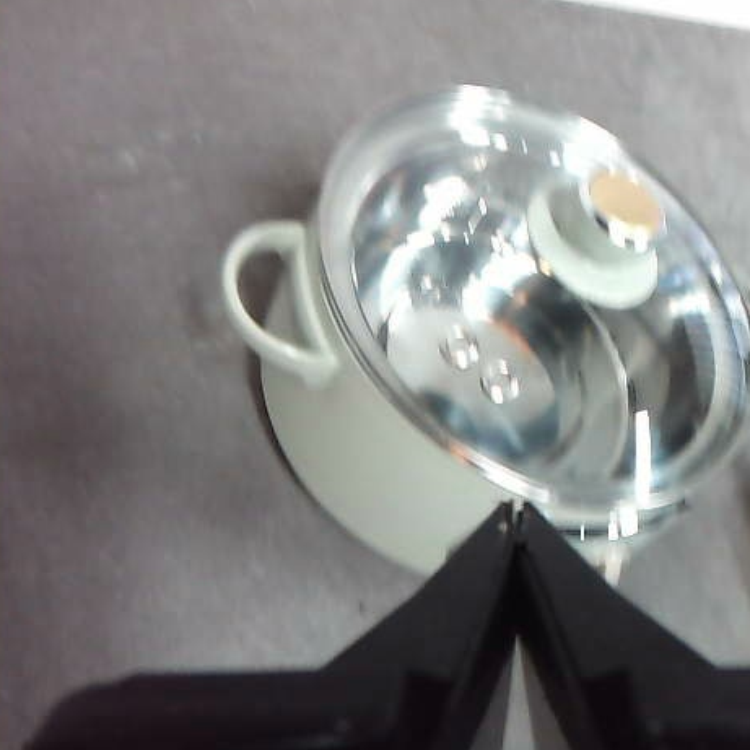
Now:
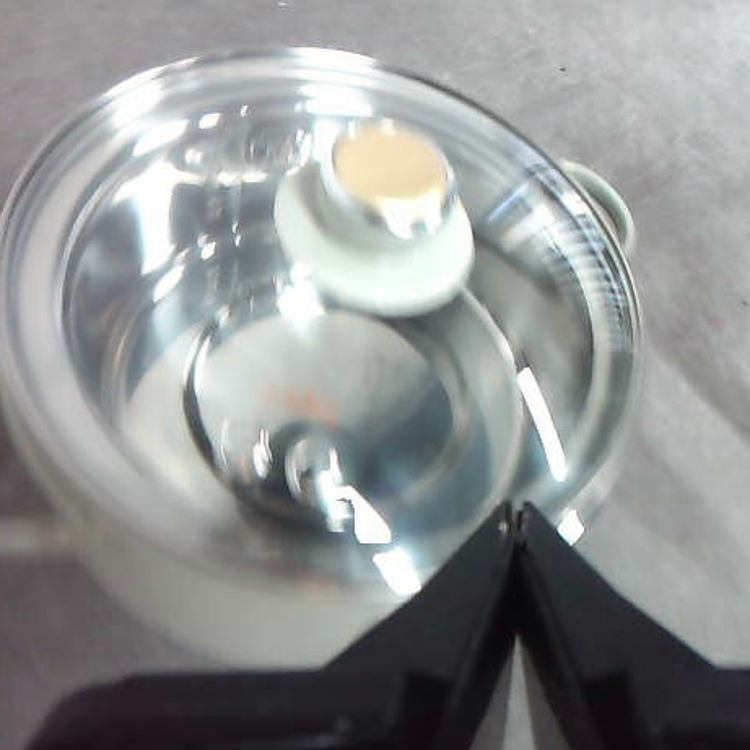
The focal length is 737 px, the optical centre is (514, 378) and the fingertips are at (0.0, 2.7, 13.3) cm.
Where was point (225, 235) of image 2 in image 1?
[461, 231]
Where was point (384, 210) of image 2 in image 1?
[611, 224]
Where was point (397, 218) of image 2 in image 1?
[618, 231]
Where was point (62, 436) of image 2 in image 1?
[337, 296]
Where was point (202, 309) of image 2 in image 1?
[421, 278]
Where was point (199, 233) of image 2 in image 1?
[446, 222]
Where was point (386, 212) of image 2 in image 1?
[611, 225]
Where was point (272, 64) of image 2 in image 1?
[554, 119]
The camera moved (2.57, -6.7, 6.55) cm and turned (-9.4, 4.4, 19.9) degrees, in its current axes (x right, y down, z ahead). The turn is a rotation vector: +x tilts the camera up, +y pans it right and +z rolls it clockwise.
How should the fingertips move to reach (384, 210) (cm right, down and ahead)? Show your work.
Match in image 1: (611, 224)
Lens distortion: small
Corrected for the turn = (611, 224) rotated by (9.4, -4.4, -19.9) degrees = (476, 80)
Shift in y = 80 - 210 = -130 px
Pixels from centre = 80 - 378 = -298 px
Depth = (focal length × move down - pixels from centre × move ahead) / shift = (737 × (-6.7) - (-298) × 6.55) / (-130) = (-4937.9 - (-1951.9)) / (-130) = -2986 / (-130) = 23.0 cm
Right of the camera = (x - centre x) × depth / focal length = (384 - 514) × 23.0 / 737 = -4.1 cm
Down from the camera = (y - centre y) × depth / focal length = (210 - 378) × 23.0 / 737 = -5.2 cm
Offset = (right, down, depth) - fingertips = (-4.1, -5.2, 23.0) - (0.0, 2.7, 13.3) = (-4.1, -7.9, 9.7) cm
Would the fingertips close on that exact spot? no
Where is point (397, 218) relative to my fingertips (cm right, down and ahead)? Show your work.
Match in image 1: (618, 231)
Lens distortion: small
Corrected for the turn = (618, 231) rotated by (9.4, -4.4, -19.9) degrees = (486, 85)
Shift in y = 85 - 218 = -133 px
Pixels from centre = 85 - 378 = -293 px
Depth = (focal length × move down - pixels from centre × move ahead) / shift = (737 × (-6.7) - (-293) × 6.55) / (-133) = (-4937.9 - (-1919.15)) / (-133) = -3018.75 / (-133) = 22.7 cm
Right of the camera = (x - centre x) × depth / focal length = (397 - 514) × 22.7 / 737 = -3.6 cm
Down from the camera = (y - centre y) × depth / focal length = (218 - 378) × 22.7 / 737 = -4.9 cm
Offset = (right, down, depth) - fingertips = (-3.6, -4.9, 22.7) - (0.0, 2.7, 13.3) = (-3.6, -7.6, 9.4) cm
Would the fingertips close on that exact spot? no
